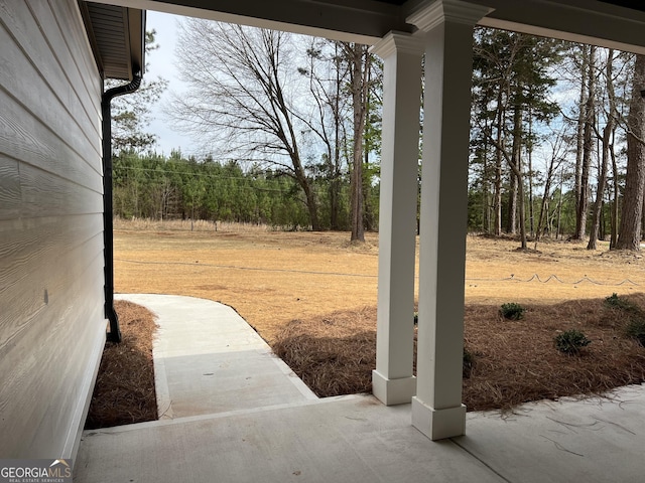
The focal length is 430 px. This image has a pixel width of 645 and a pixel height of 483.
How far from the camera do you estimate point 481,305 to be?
590 centimetres

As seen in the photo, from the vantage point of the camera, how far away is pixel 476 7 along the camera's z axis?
2.24 meters

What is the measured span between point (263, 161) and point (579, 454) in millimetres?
16829

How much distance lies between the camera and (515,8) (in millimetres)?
2498

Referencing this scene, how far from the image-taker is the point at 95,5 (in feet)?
9.02

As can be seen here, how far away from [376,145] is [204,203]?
23.6 feet

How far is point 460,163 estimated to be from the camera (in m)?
2.29

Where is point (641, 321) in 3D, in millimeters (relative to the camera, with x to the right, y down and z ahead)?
(3320, 834, 4477)

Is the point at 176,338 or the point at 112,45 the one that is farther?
the point at 176,338

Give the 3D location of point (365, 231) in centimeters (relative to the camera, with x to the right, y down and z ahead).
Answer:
(191, -43, 1917)

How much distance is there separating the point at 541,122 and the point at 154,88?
14.7 m

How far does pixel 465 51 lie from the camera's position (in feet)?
7.47

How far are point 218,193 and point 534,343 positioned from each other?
15152 millimetres

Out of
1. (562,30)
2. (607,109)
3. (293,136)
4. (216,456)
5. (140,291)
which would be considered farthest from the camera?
(293,136)

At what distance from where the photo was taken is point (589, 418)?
2.62 m

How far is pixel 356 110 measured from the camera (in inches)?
570

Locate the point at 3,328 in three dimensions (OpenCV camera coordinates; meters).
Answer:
(-0.76, 0.21, 1.03)

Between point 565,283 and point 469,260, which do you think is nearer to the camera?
point 565,283

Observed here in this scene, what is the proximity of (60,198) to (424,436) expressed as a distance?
2.17m

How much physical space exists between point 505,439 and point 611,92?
11.9 meters

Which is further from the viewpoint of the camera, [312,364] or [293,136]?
[293,136]

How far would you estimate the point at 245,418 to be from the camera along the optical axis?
258 cm

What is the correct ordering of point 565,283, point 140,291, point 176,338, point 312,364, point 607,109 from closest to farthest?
point 312,364
point 176,338
point 140,291
point 565,283
point 607,109
